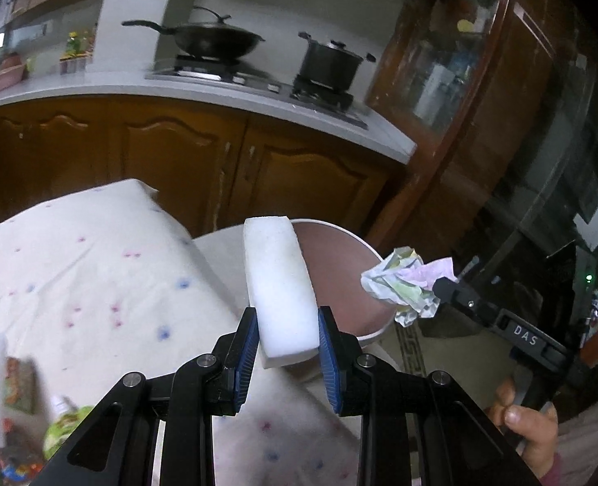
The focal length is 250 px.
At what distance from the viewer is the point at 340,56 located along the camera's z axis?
0.686 m

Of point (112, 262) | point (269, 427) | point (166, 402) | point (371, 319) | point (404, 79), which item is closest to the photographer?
point (166, 402)

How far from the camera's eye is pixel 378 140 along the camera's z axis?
660mm

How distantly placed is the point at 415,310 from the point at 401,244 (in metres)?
0.617

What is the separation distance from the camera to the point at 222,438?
15.7 centimetres

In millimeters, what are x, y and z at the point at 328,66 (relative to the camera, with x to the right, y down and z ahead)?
(111, -618, 726)

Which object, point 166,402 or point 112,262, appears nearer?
point 166,402

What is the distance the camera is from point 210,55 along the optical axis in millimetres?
672

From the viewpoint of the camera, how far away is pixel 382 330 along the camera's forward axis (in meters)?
0.275

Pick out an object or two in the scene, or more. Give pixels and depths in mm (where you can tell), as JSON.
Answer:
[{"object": "flowered white cloth", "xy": [92, 276], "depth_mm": 214}, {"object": "green pouch", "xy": [62, 427]}, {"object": "white trash bin", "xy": [369, 337], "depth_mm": 261}, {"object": "white foam block", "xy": [279, 284], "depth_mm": 115}, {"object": "wok", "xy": [212, 38]}, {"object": "wad", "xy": [401, 282], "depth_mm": 215}]

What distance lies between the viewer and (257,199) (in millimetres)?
796

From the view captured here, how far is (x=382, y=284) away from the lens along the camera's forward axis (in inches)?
9.02

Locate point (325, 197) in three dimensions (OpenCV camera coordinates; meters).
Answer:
(0.085, -0.145, 0.802)

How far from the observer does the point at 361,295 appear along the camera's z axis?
40.8 cm

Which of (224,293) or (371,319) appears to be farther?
(371,319)

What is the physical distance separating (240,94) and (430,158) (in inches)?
22.05

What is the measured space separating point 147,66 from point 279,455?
117.0 cm

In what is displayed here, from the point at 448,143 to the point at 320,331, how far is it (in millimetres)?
675
